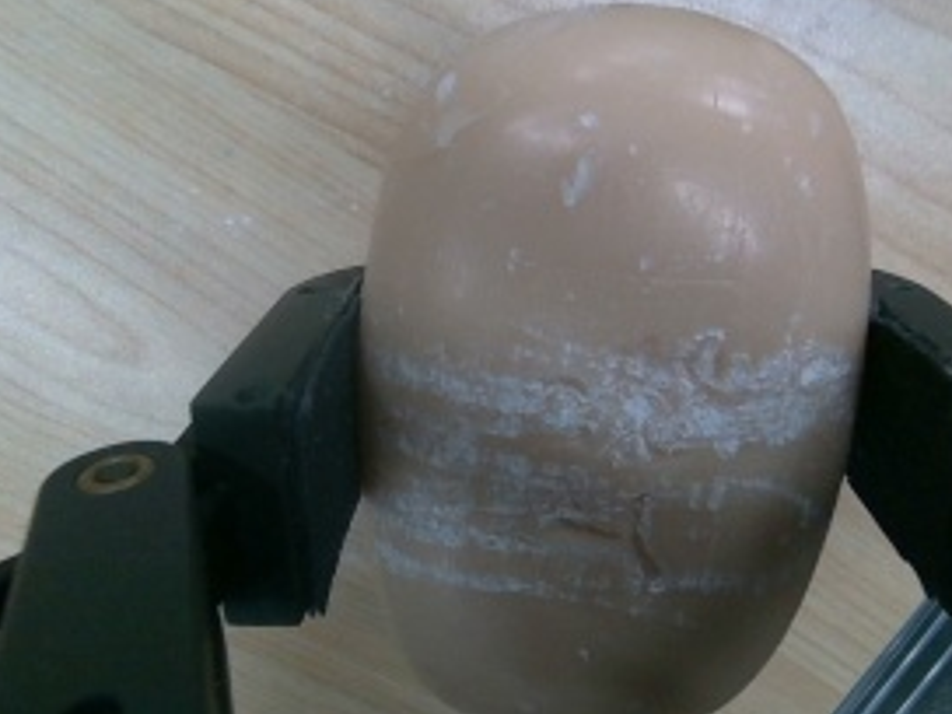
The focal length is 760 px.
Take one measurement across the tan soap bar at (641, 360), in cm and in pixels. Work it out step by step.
Physical span ≈ 5.1 cm
Endpoints: (365, 360), (859, 360)
Apparent span = 859 - 365 = 494 px
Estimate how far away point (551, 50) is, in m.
0.07
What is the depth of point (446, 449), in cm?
7.7
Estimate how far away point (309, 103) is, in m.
0.12
